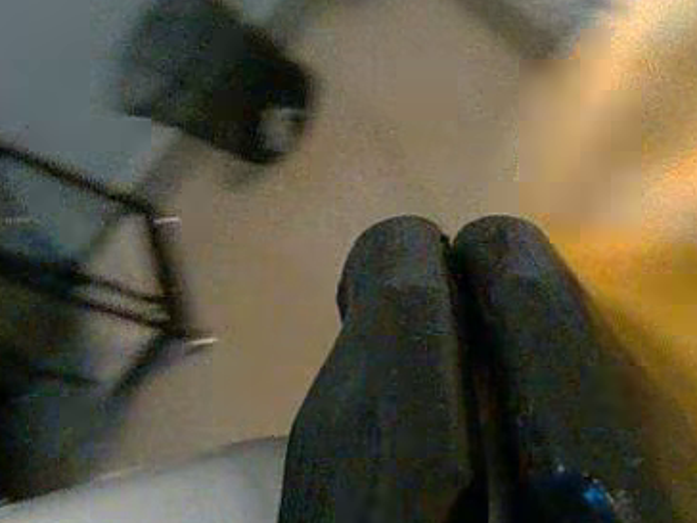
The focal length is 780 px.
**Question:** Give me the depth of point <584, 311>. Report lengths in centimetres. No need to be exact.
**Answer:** about 7 centimeters

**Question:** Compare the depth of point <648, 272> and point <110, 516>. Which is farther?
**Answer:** point <110, 516>

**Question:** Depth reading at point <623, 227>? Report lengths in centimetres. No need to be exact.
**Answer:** about 9 centimeters

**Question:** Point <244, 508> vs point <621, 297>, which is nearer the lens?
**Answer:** point <621, 297>

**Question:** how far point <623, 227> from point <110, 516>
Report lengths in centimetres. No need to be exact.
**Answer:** about 23 centimeters

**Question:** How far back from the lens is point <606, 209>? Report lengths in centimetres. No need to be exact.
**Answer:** about 9 centimeters

